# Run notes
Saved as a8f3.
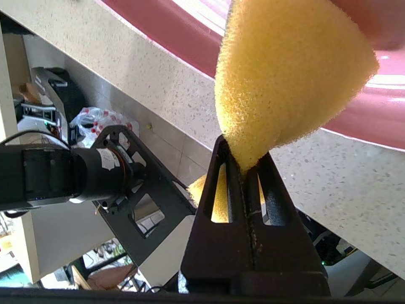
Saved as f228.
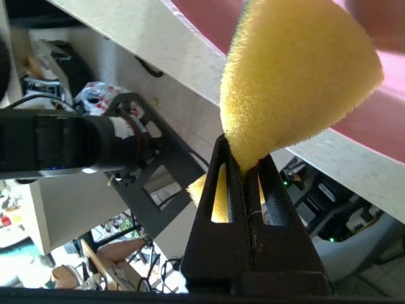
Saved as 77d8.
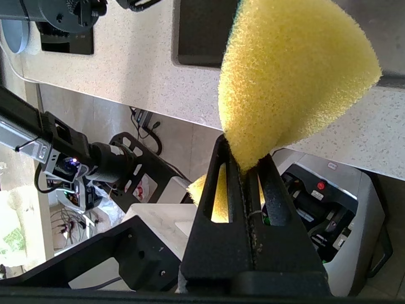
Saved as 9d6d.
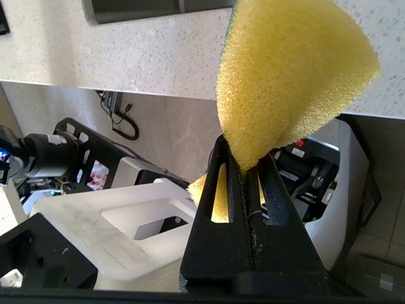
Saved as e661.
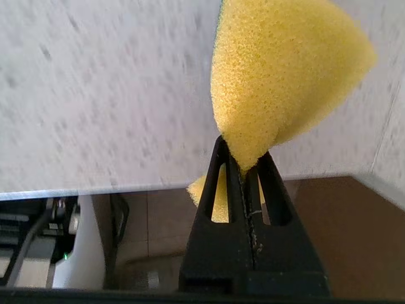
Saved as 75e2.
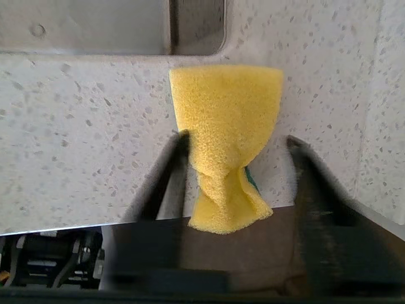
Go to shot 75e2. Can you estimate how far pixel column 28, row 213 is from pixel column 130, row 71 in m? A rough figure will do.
0.1 m
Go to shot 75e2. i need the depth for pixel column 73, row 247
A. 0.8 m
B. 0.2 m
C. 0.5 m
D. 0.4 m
A. 0.8 m
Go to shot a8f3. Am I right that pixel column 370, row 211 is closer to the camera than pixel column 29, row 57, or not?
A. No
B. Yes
B. Yes
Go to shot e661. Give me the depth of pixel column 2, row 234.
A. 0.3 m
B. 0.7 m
B. 0.7 m
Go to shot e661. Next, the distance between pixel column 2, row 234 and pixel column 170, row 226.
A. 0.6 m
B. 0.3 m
A. 0.6 m
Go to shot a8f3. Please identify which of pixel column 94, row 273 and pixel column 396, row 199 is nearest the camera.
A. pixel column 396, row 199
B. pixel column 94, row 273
A. pixel column 396, row 199
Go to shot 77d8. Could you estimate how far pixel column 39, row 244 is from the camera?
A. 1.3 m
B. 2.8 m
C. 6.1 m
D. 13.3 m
A. 1.3 m
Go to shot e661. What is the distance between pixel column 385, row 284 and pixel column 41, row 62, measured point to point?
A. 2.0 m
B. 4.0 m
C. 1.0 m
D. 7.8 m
C. 1.0 m
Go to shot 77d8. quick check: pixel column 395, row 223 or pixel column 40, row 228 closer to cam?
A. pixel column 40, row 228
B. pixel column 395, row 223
B. pixel column 395, row 223
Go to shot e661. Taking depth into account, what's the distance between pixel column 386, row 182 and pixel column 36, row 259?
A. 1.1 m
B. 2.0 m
A. 1.1 m
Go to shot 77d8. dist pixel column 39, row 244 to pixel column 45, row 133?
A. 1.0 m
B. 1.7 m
A. 1.0 m
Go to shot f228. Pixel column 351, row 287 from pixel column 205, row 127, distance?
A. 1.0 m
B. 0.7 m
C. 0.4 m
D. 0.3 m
A. 1.0 m
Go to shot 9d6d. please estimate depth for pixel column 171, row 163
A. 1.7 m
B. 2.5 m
A. 1.7 m
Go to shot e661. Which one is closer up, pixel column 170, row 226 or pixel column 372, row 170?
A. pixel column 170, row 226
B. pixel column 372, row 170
B. pixel column 372, row 170
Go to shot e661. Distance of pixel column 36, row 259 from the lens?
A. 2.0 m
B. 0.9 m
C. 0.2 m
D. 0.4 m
B. 0.9 m
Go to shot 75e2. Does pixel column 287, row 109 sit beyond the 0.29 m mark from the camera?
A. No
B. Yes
A. No
